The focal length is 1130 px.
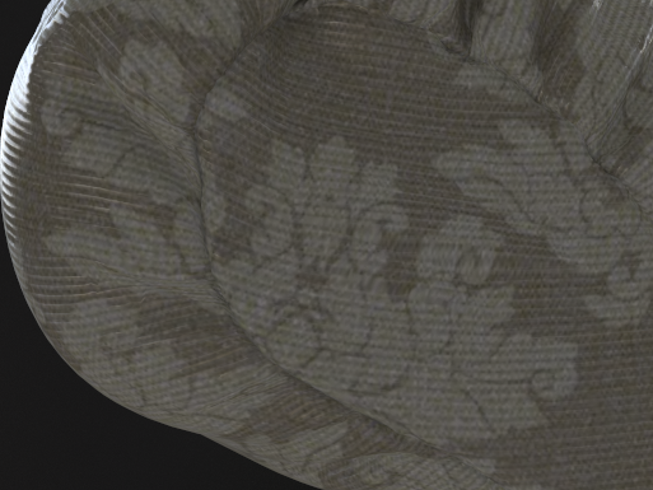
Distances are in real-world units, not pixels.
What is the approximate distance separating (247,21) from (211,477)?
171 centimetres

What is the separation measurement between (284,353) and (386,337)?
1.3 inches

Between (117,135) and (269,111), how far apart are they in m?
0.05

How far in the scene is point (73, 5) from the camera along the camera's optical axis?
0.36m

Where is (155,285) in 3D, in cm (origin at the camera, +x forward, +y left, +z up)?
(35, 5, -1)

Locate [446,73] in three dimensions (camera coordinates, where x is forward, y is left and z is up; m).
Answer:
(0.36, -0.04, 0.05)

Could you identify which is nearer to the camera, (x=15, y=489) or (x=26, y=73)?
(x=26, y=73)

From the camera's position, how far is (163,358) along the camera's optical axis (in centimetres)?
35

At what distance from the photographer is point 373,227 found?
0.36m

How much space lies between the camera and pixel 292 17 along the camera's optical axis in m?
0.37

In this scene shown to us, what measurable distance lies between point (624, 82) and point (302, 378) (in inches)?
5.6

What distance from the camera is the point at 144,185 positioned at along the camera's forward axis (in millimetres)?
349

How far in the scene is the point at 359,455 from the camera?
14.4 inches

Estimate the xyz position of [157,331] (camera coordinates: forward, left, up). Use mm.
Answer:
(353, 52, -27)

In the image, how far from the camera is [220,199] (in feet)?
1.16

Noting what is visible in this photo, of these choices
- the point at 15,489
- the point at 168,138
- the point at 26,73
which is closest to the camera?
the point at 168,138

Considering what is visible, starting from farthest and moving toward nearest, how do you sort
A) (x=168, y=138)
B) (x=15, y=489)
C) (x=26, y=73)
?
1. (x=15, y=489)
2. (x=26, y=73)
3. (x=168, y=138)

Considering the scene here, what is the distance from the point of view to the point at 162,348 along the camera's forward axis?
1.16 ft

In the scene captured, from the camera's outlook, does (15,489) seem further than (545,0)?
Yes

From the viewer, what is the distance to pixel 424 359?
0.36 metres

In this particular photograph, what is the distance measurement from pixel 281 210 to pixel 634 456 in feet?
0.46

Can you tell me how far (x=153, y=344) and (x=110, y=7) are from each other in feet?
0.33

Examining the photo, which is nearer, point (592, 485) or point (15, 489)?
point (592, 485)
